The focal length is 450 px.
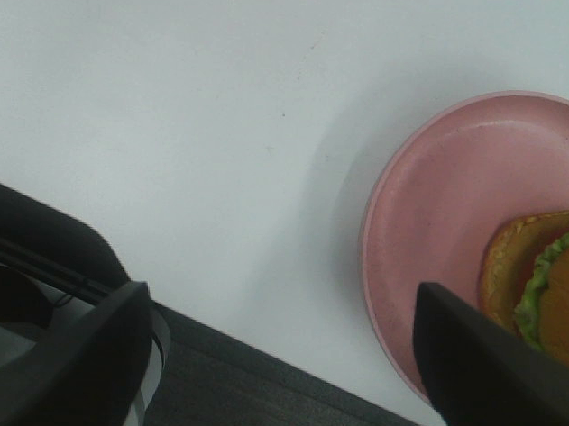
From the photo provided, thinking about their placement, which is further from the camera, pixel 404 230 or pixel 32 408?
pixel 404 230

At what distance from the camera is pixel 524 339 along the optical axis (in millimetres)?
241

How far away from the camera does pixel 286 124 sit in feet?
0.936

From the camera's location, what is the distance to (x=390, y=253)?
0.288 metres

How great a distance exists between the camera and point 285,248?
284mm

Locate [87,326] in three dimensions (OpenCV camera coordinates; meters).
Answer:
(-0.039, 0.023, 0.091)

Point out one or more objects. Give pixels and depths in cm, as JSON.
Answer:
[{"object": "burger", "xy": [537, 285], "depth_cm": 24.4}, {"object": "pink plate", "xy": [429, 258], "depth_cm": 29.3}]

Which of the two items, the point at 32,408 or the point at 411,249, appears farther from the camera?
the point at 411,249

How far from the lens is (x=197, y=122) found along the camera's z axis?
278mm

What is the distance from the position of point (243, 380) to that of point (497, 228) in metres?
0.925

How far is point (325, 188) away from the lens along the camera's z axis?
0.288 m

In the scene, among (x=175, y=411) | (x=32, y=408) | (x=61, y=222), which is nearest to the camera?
(x=32, y=408)

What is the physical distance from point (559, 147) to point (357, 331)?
18.3 centimetres

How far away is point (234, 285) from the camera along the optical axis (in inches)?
11.03

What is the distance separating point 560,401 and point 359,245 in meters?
0.209

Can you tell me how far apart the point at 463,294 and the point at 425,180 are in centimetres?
7.8

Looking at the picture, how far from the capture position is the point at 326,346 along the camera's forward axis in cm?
28.7

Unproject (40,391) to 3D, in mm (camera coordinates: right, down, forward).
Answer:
(-36, 27, 69)
